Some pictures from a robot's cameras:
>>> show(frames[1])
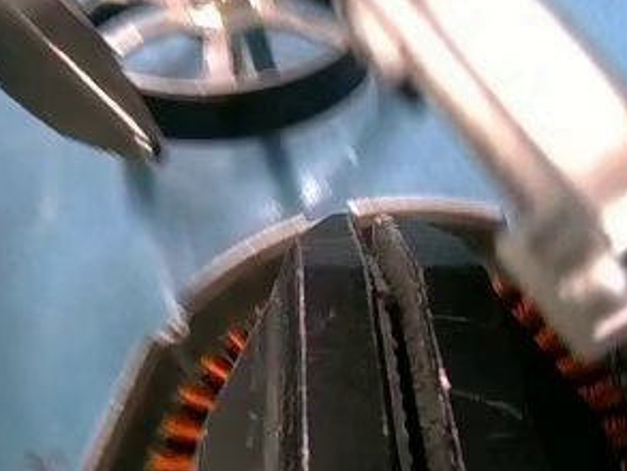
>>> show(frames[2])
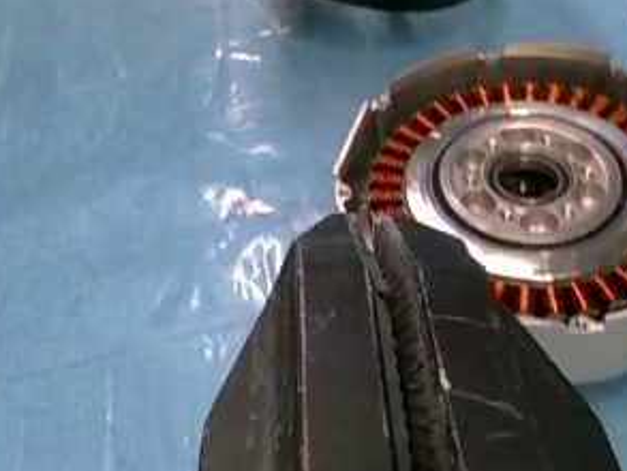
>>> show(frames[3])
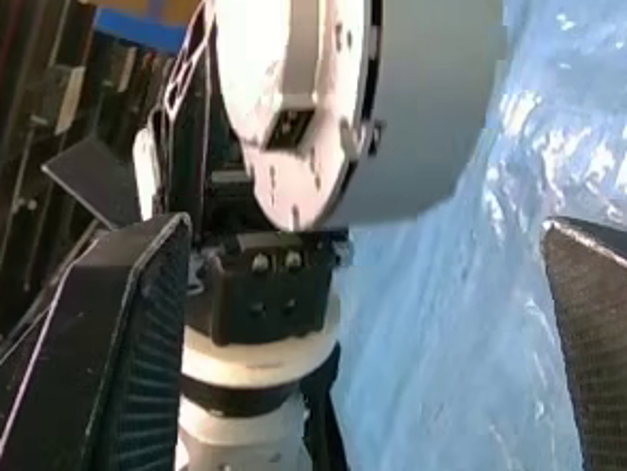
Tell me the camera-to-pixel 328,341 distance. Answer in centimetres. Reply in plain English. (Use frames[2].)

Looks like 7.2 centimeters.

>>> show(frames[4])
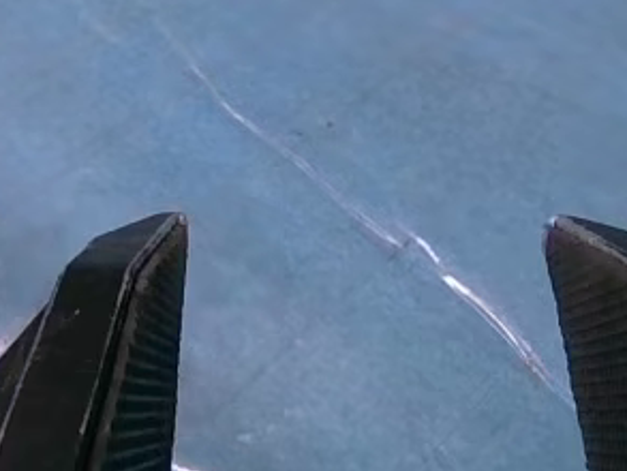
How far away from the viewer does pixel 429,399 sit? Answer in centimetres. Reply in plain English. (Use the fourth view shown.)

16.0 centimeters or so.

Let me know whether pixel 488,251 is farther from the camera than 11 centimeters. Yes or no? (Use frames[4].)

Yes.

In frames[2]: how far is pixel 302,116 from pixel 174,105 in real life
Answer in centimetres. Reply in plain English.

About 4.4 centimeters apart.

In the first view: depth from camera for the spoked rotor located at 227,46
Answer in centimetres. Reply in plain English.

The camera is 22.2 centimeters from the spoked rotor located at 227,46.

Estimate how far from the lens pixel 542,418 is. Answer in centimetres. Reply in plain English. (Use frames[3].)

About 31.9 centimeters.

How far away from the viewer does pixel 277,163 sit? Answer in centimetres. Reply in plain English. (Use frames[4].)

Estimated at 20.0 centimeters.

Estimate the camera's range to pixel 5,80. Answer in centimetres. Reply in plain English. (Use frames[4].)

22.9 centimeters or so.

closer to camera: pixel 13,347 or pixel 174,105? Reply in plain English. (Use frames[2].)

Pixel 13,347.

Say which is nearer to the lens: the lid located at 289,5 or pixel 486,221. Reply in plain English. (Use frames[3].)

I'd say the lid located at 289,5.

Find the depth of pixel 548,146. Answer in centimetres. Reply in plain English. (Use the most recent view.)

That's 19.8 centimeters.

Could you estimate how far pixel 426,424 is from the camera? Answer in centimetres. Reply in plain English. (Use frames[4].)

Depth: 15.6 centimeters.

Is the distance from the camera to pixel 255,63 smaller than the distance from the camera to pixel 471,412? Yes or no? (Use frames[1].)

No.

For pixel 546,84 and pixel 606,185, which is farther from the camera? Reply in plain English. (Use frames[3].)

Pixel 546,84.

